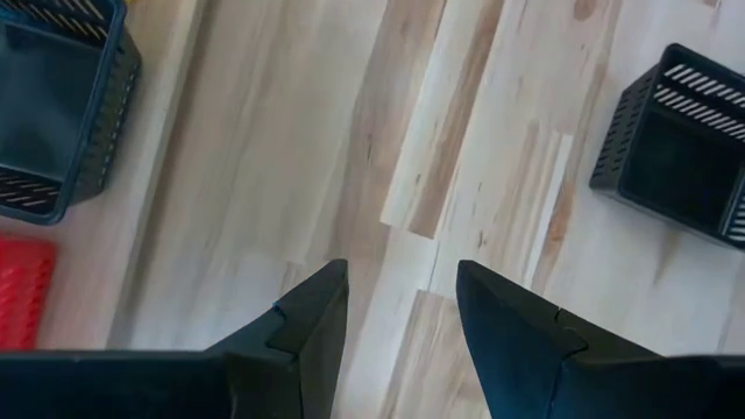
Question: If you stood opposite the camera facing the lens, which side is the red basket at pixel x=25, y=313 on, left or right?
Answer: Right

Question: If one sentence says the black basket at pixel x=71, y=59 is not left of centre and another says the black basket at pixel x=71, y=59 is not right of centre, which sentence is wrong, the second or the first?
Answer: The first

Question: If the image were rotated a full 360 degrees, which side would the black basket at pixel x=71, y=59 be on, left or right?
Answer: Left

